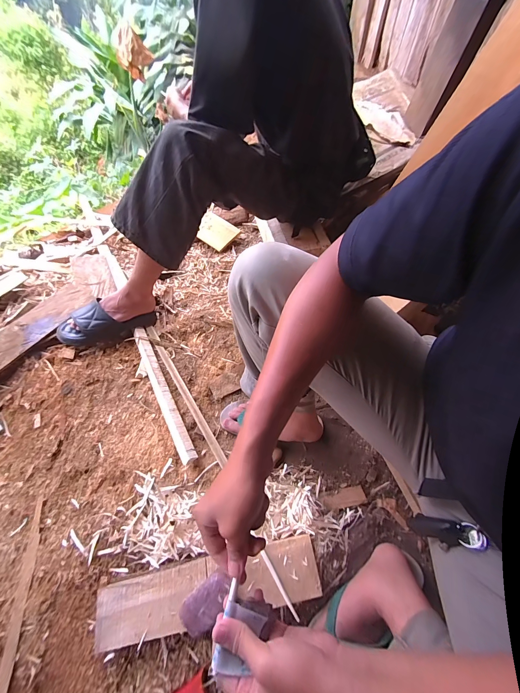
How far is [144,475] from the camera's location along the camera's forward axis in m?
0.653

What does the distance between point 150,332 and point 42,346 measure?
307mm

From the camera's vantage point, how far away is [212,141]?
58.8 cm

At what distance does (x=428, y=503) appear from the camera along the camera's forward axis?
1.390 ft

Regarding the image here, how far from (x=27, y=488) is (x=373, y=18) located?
2318mm

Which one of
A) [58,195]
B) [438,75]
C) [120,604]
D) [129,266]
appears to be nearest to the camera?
[120,604]

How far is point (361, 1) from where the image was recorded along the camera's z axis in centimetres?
136.2

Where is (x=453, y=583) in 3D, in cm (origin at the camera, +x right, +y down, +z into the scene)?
(25.7, 31.5, 37.4)

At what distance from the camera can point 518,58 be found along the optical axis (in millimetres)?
413

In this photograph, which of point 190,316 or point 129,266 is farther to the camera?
point 129,266

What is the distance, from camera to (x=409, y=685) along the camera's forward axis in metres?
0.251

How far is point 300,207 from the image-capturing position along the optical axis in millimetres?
829

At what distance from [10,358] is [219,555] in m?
0.816

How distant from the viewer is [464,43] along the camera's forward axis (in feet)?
2.505

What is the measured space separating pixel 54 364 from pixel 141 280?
345 mm

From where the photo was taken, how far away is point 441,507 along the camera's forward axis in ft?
1.344

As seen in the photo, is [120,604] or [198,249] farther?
[198,249]

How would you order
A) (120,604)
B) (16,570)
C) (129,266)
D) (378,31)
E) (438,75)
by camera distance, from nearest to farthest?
(120,604) < (16,570) < (438,75) < (129,266) < (378,31)

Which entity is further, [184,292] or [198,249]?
[198,249]

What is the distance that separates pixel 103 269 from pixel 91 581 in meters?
0.930

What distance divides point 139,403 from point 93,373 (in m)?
0.165

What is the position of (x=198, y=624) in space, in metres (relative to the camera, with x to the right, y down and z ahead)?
(-0.110, 0.496, 0.502)

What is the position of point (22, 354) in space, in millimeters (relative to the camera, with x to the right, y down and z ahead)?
(-678, 24, 802)
